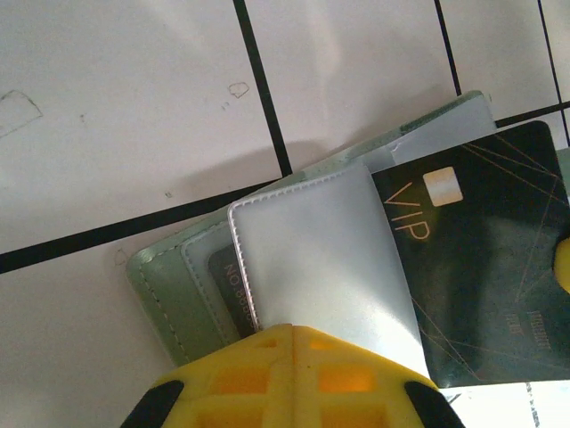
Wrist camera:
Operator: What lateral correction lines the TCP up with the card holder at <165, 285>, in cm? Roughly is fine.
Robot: left by 3 cm
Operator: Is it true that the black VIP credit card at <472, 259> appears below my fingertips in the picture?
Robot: no
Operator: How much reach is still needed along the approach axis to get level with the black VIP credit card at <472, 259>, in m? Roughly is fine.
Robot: 0.02 m
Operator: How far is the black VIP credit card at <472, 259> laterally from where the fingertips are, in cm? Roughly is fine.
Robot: right by 5 cm
